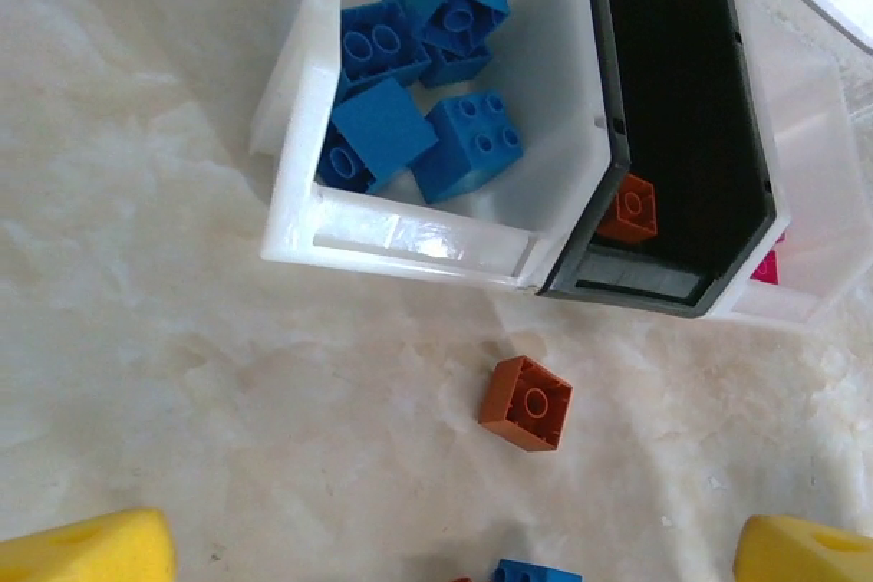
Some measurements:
- the lone orange-brown lego at (527, 403) L/R: right
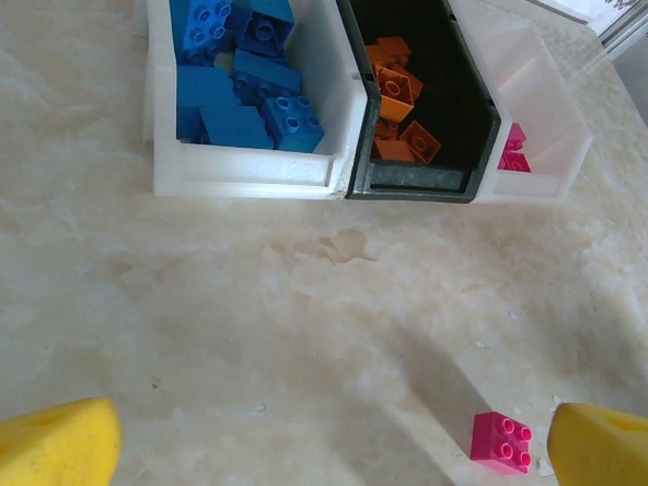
- the loose pink lego L/R: right
